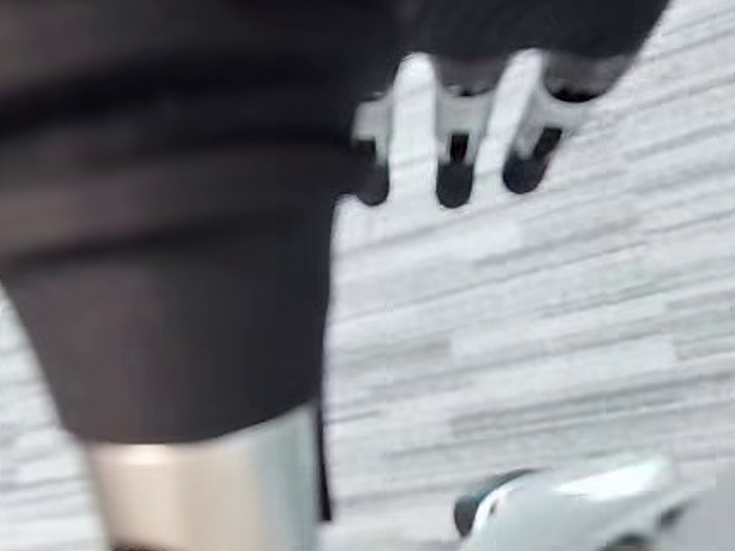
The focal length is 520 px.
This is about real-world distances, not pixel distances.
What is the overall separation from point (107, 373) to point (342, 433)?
2.023 feet

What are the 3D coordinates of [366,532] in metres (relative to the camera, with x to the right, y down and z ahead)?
(-0.002, 0.304, 0.588)

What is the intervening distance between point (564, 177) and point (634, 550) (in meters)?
0.55

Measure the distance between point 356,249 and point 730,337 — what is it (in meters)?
0.43

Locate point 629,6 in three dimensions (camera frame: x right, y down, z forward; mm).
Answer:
(34, -35, 70)

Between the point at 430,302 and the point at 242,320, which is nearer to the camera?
the point at 242,320

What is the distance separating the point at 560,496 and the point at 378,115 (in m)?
0.19

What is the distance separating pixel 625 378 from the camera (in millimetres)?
533

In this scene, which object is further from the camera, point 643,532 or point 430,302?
point 430,302

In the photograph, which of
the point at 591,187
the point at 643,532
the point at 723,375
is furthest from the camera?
the point at 591,187

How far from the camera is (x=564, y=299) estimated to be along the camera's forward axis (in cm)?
58.1

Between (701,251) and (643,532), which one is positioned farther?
(701,251)

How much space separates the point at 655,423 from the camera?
51.2 cm

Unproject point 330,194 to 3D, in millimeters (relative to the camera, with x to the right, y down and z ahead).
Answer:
(-4, -8, 53)

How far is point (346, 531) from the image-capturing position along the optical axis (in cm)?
59.8

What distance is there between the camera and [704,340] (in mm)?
515

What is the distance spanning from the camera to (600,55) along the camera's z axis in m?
0.08

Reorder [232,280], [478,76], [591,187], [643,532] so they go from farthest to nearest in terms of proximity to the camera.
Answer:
[591,187] → [643,532] → [478,76] → [232,280]

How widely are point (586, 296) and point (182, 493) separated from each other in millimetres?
585

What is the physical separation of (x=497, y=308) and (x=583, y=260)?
0.355ft

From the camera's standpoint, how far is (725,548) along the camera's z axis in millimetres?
115

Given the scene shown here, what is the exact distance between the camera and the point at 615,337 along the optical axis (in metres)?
0.55

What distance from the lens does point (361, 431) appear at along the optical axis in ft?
2.05
